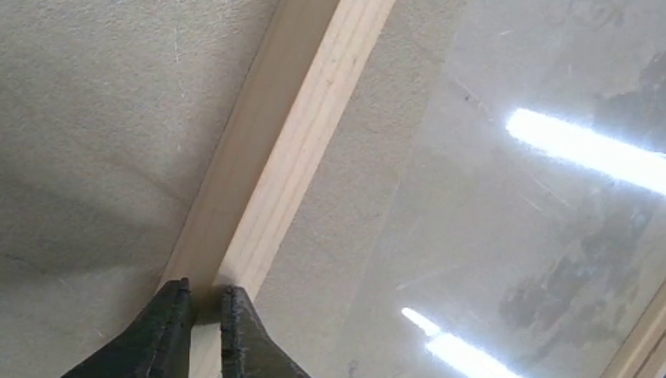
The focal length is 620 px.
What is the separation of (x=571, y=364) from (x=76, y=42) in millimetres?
318

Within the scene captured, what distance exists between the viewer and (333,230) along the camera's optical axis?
0.620 feet

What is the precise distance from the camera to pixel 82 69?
0.120 metres

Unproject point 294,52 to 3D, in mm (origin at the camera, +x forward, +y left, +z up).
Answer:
(136, 9, 30)

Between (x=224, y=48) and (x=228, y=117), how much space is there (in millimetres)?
17

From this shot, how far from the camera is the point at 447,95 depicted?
0.633 ft

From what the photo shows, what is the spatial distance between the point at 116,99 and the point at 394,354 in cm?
15.6

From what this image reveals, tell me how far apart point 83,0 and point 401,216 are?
0.404ft

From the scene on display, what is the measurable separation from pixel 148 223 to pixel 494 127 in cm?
12.2

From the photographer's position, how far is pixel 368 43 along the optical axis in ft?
0.455

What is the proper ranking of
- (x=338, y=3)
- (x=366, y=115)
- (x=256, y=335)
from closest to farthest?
1. (x=256, y=335)
2. (x=338, y=3)
3. (x=366, y=115)

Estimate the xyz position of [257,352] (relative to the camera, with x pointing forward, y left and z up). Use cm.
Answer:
(9.8, 1.2, -2.6)

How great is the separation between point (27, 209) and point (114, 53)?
1.52 inches

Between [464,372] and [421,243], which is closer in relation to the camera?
[421,243]

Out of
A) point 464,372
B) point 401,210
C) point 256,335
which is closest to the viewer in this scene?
point 256,335

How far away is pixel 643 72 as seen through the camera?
25.6 cm

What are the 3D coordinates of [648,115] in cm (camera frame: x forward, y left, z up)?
(27.3, -12.7, 3.0)

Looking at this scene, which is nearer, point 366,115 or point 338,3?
point 338,3

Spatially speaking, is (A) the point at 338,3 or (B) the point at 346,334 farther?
(B) the point at 346,334

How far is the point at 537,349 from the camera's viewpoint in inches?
12.43

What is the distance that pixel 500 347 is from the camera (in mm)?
291

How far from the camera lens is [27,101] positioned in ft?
0.380

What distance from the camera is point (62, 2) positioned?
0.369ft
